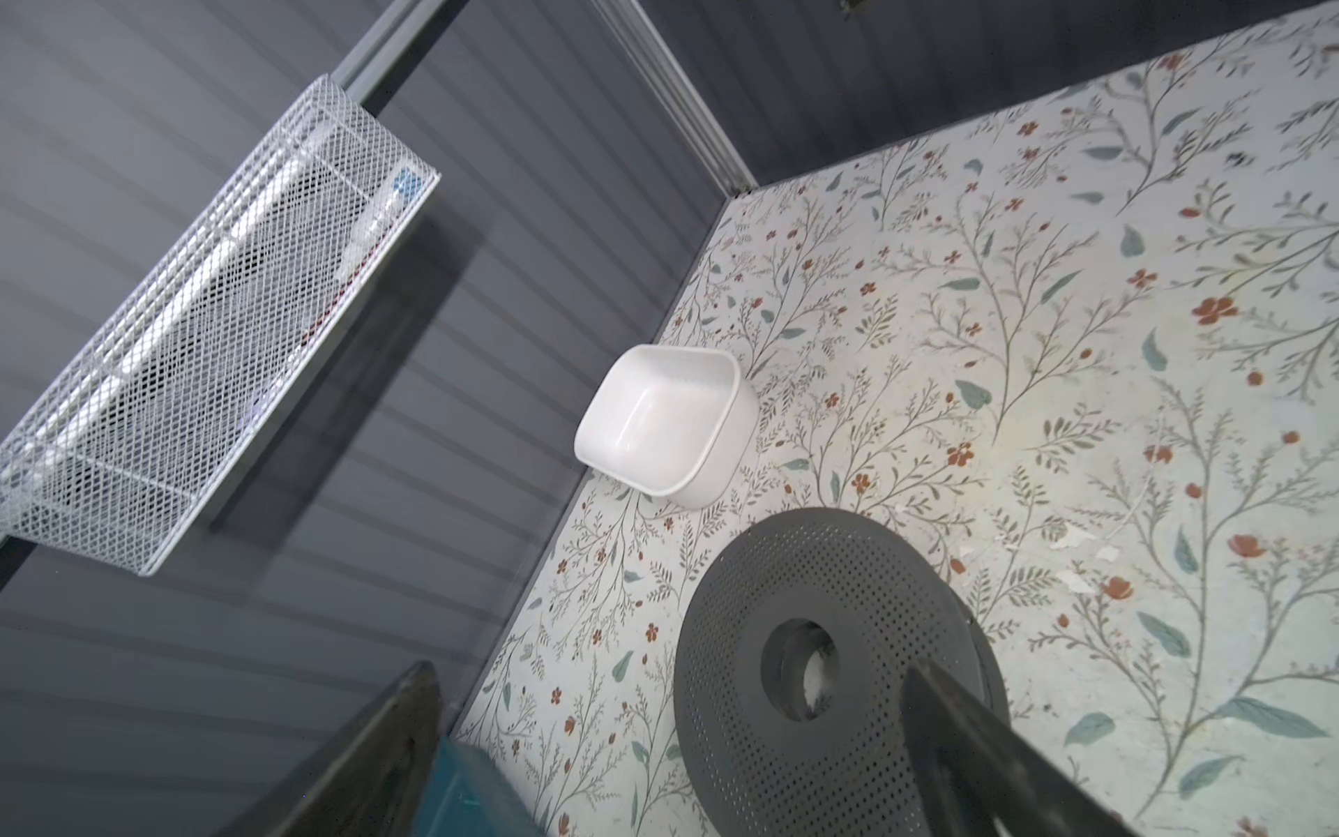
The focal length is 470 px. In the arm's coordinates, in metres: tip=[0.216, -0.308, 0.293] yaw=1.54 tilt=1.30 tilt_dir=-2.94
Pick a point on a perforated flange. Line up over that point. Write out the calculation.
Perforated flange: at (783, 774)
Going straight down, the gripper lands at: (1006, 807)
Error right in the picture ≈ -0.095 m
Error up in the picture ≈ 0.017 m
Picture right, in the arm's axes = (cos(yaw), sin(yaw)) = (cos(1.54), sin(1.54)) = (0.031, 1.000)
Picture up, in the arm's axes = (-sin(yaw), cos(yaw)) = (-1.000, 0.031)
Move = error right × picture right + error up × picture up = -0.095 × (0.031, 1.000) + 0.017 × (-1.000, 0.031) = (-0.020, -0.094) m
Target = tip + move = (0.216, -0.308) + (-0.020, -0.094) = (0.196, -0.402) m
Length of the move = √((-0.020)² + (-0.094)²) = 0.096 m
Lined up to begin with (within 0.02 m)? 0.096 ≥ 0.02, so no
